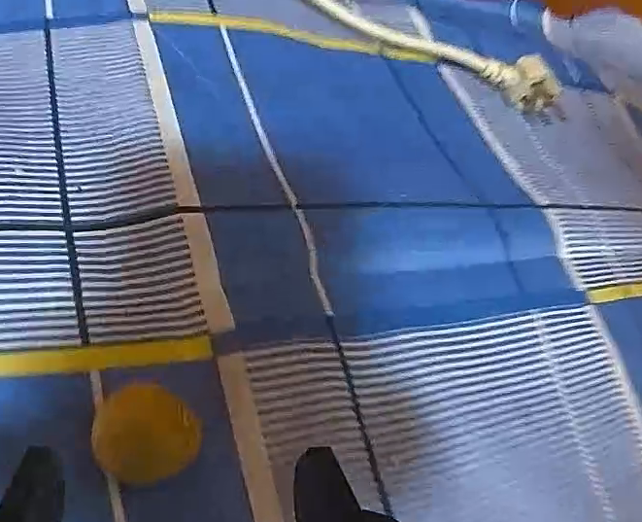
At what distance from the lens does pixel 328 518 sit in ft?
0.303

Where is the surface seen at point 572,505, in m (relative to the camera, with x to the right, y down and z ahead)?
(0.096, 0.084, 0.191)

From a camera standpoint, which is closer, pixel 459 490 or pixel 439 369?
pixel 459 490

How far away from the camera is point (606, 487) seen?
0.202 m

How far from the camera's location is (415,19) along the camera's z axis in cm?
33.7

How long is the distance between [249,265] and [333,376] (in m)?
0.045

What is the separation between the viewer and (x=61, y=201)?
0.590 feet

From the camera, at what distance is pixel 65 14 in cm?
23.0

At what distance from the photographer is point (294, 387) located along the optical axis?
0.176 meters

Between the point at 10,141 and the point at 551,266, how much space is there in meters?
0.228

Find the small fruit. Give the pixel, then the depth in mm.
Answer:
[146,435], 132 mm

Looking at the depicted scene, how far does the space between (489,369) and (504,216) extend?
8.1 cm

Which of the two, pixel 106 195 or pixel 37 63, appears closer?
pixel 106 195

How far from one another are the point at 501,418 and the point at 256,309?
0.312ft

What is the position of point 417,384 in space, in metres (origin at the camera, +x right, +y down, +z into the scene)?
(0.033, 0.040, 0.194)

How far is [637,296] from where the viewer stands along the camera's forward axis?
276mm

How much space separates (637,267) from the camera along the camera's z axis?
291 millimetres

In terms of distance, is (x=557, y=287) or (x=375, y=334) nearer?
(x=375, y=334)
